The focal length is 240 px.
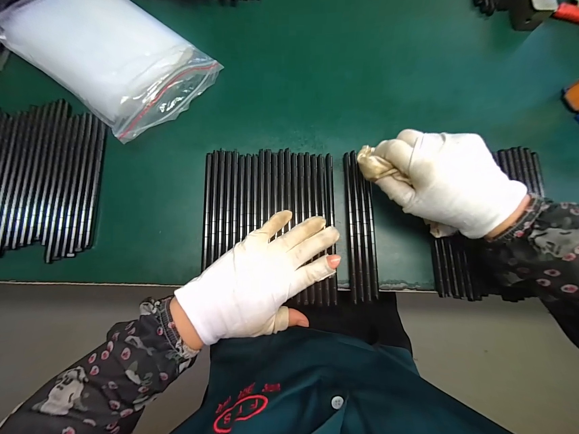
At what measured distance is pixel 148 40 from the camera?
0.304 metres

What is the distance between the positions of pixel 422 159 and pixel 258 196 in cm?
17.0

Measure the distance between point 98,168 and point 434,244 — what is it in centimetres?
40.7

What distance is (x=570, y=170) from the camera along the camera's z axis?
1.021ft

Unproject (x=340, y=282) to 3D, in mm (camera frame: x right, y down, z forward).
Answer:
(57, 74, 274)

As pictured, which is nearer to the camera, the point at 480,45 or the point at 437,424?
the point at 437,424

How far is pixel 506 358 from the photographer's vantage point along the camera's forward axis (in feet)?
1.124

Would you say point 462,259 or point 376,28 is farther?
point 376,28

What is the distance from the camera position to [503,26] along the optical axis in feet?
1.147

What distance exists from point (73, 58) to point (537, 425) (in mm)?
710

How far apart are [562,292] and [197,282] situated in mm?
305

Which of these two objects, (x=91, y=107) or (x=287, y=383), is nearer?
(x=287, y=383)

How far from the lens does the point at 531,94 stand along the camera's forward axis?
0.319 metres

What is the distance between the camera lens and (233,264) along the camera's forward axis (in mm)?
241

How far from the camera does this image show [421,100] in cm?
31.4

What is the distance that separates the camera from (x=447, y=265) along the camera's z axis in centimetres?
27.5

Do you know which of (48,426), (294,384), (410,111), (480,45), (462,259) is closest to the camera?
(48,426)

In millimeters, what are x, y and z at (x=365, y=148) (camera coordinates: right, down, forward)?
(84, -75, 269)

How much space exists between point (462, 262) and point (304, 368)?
216mm

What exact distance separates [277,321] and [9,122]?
0.403 metres

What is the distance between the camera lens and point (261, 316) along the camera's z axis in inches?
9.19

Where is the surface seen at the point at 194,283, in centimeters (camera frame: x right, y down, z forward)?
(-9.1, 6.3, 23.2)

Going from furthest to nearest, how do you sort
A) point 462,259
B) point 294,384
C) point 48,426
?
point 462,259
point 294,384
point 48,426
